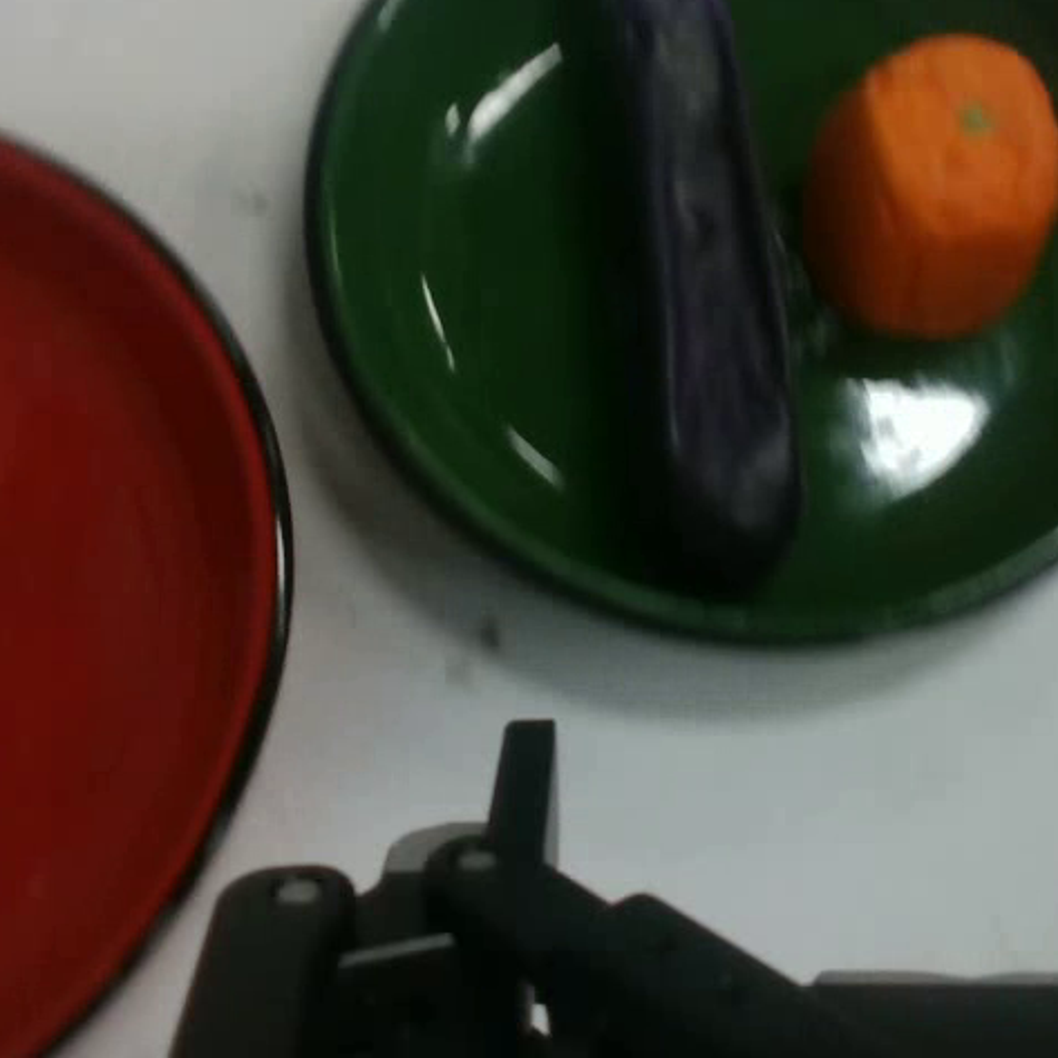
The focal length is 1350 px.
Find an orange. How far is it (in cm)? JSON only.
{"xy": [936, 184], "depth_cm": 31.1}
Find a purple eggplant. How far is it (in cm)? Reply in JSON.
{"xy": [698, 298], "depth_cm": 31.3}
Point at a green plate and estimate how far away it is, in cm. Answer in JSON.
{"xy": [446, 320], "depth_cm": 34.3}
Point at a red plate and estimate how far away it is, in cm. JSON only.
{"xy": [68, 613], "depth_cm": 32.2}
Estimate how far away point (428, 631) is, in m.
0.33
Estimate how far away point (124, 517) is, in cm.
32.7
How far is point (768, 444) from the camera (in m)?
0.30
